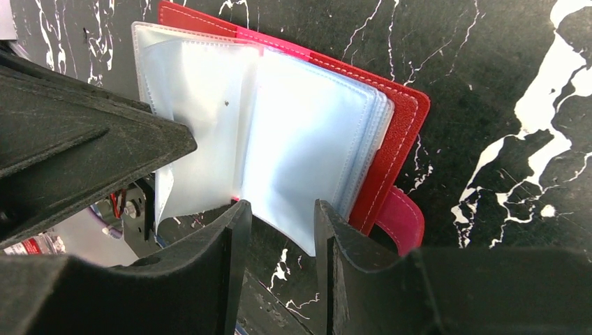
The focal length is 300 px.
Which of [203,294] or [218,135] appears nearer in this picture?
[203,294]

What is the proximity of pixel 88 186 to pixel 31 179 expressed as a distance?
18 mm

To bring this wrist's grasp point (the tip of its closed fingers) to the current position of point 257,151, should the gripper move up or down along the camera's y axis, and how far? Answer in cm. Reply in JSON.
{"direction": "up", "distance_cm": 2.8}

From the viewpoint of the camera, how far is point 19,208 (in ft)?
0.368

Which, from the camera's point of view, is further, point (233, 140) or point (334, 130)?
point (233, 140)

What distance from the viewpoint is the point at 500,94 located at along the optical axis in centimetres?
10.4

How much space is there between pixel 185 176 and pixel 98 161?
38mm

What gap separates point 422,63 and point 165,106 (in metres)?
0.108

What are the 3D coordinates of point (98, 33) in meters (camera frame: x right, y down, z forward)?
(-0.180, -0.124, 0.272)

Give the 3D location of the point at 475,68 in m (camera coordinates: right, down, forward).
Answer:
(0.064, -0.036, 0.107)

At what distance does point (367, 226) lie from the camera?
0.469 ft

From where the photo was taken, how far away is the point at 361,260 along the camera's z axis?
0.073 meters

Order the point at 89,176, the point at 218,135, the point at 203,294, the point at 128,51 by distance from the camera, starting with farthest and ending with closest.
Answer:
the point at 128,51
the point at 218,135
the point at 89,176
the point at 203,294

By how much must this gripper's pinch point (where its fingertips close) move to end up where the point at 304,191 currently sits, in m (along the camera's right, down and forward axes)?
(0.012, -0.007, 0.004)

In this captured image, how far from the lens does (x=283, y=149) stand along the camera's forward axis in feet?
0.507

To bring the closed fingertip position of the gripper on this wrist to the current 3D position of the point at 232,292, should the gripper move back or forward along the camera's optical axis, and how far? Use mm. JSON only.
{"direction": "back", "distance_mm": 45}

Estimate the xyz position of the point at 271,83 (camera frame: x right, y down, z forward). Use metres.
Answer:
(-0.012, -0.043, 0.147)

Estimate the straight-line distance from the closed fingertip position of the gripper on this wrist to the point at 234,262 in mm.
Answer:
45

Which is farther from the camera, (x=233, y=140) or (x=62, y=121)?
(x=233, y=140)

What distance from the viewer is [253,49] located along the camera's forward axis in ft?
0.485

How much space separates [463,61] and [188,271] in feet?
0.368

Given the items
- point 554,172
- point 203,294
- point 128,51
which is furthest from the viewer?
point 128,51

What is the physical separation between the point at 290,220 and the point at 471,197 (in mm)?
87

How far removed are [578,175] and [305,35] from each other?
0.391 ft

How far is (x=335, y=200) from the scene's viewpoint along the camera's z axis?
14.3 cm

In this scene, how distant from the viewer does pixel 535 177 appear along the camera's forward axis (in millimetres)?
104

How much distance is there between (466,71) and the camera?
0.356 feet
